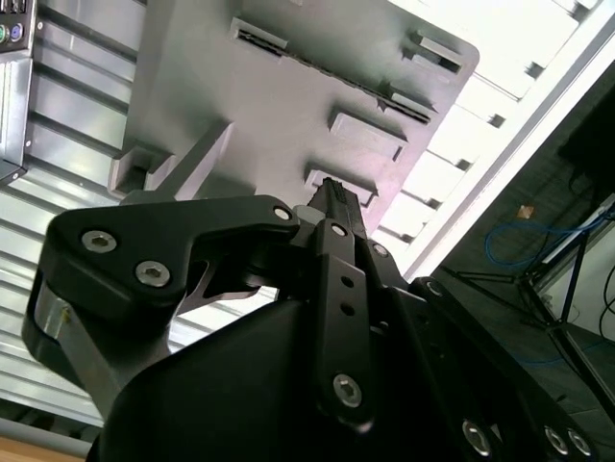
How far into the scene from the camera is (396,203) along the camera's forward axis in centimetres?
32.3

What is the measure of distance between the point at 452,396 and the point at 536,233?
56.27 inches

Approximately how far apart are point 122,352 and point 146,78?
0.253 meters

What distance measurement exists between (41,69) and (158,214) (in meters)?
0.270

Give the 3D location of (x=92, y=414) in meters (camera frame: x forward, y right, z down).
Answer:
(0.511, -0.290, 0.253)

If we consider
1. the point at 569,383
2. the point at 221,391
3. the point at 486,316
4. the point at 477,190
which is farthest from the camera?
the point at 569,383

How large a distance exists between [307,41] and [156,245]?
217 millimetres

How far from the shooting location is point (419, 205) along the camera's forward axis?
0.323 m

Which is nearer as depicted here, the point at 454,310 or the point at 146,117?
the point at 454,310

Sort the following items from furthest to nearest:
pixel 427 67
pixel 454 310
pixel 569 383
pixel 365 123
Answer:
1. pixel 569 383
2. pixel 365 123
3. pixel 427 67
4. pixel 454 310

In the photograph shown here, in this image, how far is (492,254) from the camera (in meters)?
1.341

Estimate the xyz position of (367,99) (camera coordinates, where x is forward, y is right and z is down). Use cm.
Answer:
(27.2, 4.4, -9.2)

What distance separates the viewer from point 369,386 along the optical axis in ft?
0.227

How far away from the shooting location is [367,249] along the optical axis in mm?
128

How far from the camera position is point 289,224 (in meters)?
0.116

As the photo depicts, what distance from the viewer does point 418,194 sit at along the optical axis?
1.043 ft

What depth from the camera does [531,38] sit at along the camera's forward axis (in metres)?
0.252

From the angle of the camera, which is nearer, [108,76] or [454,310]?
[454,310]

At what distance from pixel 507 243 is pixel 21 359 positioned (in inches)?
53.47

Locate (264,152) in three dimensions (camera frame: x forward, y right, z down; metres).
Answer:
(0.296, -0.032, -0.058)

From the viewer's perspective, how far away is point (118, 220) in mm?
83

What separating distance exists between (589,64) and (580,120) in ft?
3.360

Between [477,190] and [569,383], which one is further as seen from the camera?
[569,383]
